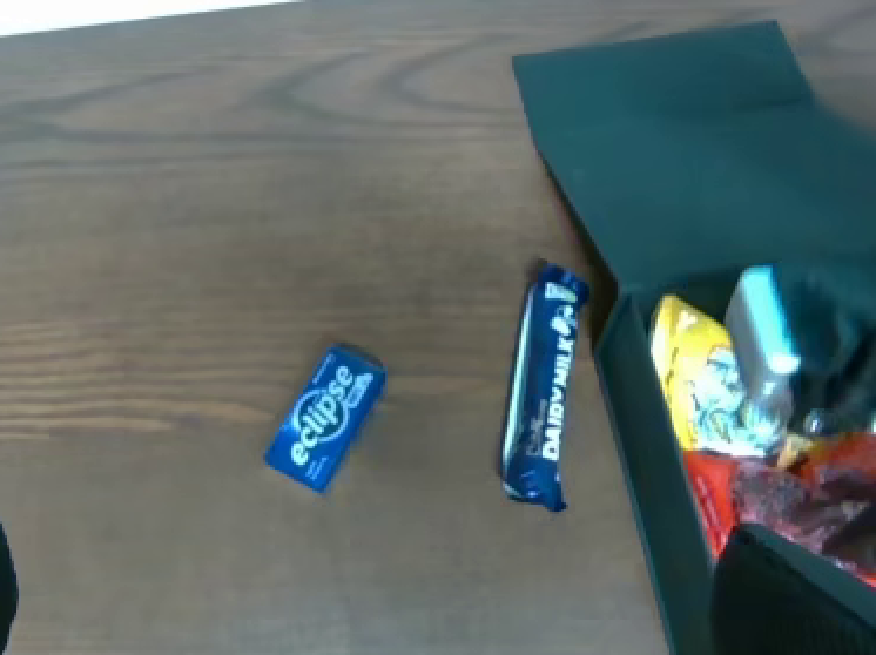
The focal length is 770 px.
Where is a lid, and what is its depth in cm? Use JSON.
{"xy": [717, 177], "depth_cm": 47.4}
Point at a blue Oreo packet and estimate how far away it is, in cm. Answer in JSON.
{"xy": [315, 435], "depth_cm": 43.0}
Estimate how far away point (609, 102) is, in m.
0.55
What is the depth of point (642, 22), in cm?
58.0
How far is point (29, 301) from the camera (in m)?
0.51
